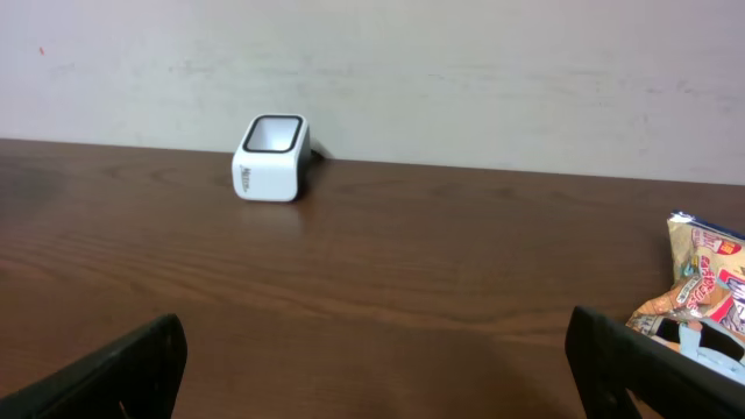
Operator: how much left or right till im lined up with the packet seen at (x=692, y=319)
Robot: right by 23.5 cm
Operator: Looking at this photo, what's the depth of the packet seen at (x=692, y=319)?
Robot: 27.3 cm
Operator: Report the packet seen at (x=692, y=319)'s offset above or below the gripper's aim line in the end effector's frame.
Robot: down by 11.6 cm
